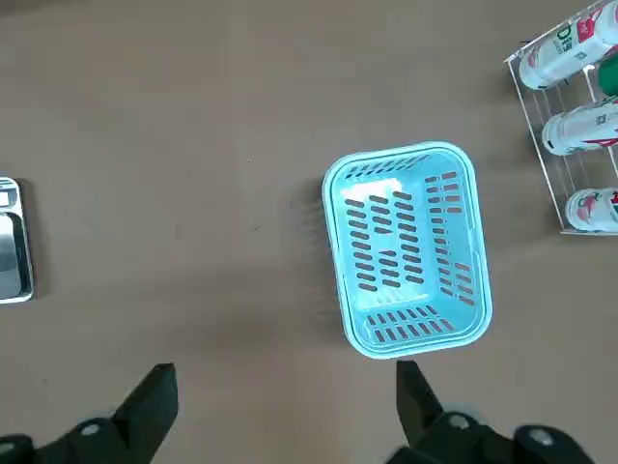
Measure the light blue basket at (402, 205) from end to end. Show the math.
True size ≈ 27.2 cm
Opposite edges: (392, 149), (425, 351)
Size in pixels = sqrt((425 - 392)^2 + (351 - 149)^2) = 205 px
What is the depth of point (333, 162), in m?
0.632
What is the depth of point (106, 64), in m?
0.613
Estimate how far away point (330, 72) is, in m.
0.623
